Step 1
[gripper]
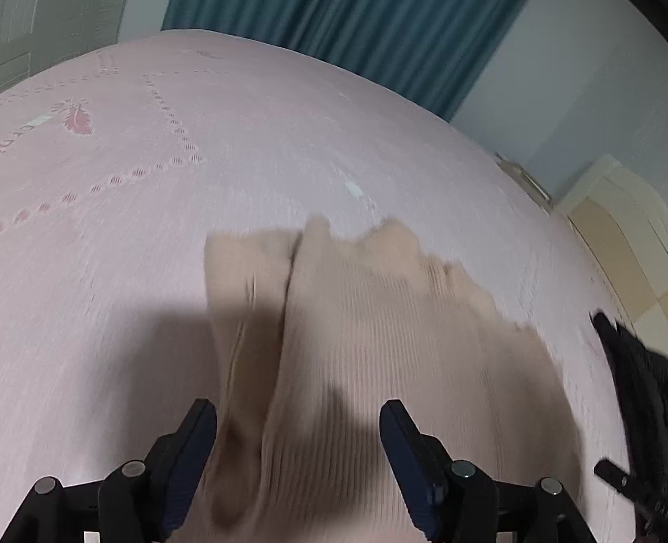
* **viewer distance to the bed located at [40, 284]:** 152 millimeters
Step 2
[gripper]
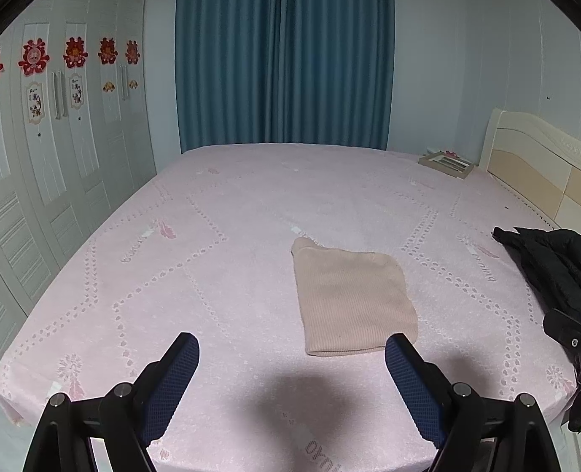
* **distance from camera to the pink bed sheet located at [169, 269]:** 570 millimeters
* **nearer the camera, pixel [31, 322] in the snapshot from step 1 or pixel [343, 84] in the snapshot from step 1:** Pixel [31, 322] in the snapshot from step 1
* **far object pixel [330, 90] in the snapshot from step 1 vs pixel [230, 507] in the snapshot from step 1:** Pixel [330, 90] in the snapshot from step 1
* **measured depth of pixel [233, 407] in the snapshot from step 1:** 151 millimeters
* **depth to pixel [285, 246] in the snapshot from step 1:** 252 millimeters
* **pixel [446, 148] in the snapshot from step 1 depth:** 881 millimeters
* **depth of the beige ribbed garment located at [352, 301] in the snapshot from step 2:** 422 millimeters
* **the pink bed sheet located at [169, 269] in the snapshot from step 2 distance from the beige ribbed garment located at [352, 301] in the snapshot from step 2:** 422 millimeters
